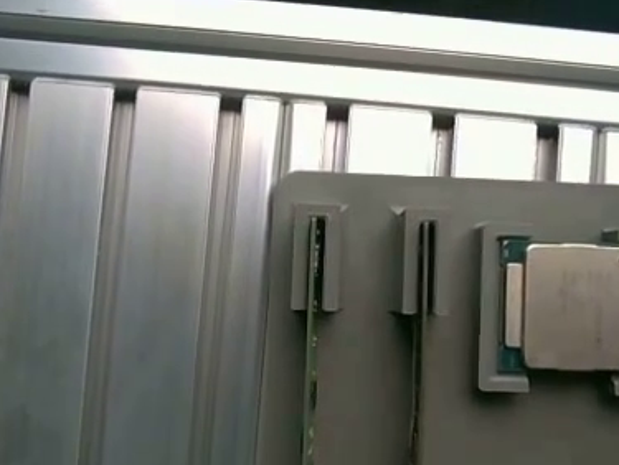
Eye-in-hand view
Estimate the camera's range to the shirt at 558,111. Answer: I can't find the shirt in this picture.
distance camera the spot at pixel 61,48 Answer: About 0.249m
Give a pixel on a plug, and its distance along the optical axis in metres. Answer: I don't see any plug in this image.
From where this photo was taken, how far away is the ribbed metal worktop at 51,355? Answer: About 0.238m
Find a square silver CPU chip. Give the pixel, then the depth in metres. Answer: 573,305, 0.217m
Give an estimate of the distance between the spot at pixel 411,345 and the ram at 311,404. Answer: About 0.043m
